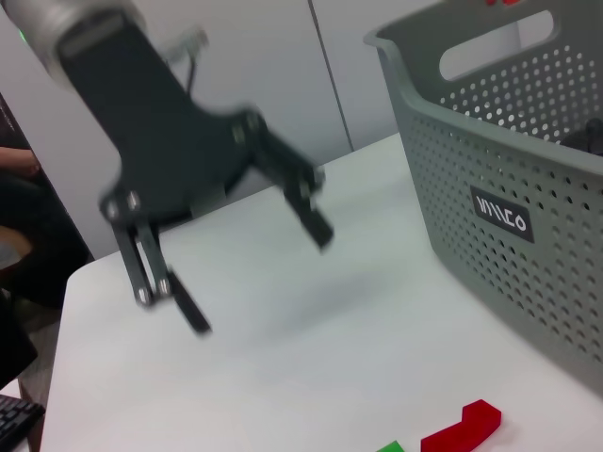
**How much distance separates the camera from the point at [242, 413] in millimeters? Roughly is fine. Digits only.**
402

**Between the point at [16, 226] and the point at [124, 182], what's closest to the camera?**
point at [124, 182]

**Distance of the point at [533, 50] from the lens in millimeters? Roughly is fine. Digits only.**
487

